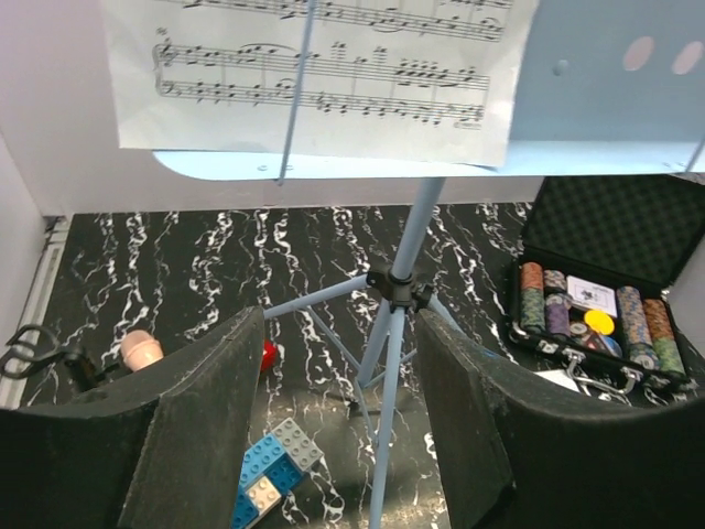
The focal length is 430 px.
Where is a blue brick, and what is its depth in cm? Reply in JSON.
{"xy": [284, 476], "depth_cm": 52.2}
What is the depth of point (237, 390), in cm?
11.2
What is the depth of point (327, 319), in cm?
71.9
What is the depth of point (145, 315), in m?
0.67
